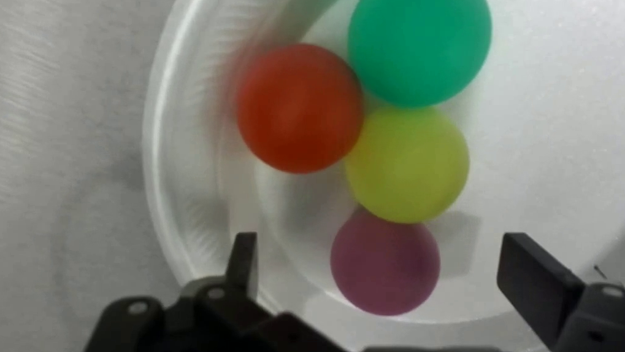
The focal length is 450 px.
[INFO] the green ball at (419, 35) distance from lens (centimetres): 11.9
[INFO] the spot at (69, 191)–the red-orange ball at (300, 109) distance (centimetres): 10.6
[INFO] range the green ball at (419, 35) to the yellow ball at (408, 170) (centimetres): 3.9
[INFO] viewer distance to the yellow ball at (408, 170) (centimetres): 13.7
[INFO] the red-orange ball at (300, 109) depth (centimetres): 12.4
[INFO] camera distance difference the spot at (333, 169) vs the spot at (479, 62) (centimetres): 4.1
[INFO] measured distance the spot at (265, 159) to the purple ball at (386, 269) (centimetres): 5.7
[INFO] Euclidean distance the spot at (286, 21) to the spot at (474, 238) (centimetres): 11.4
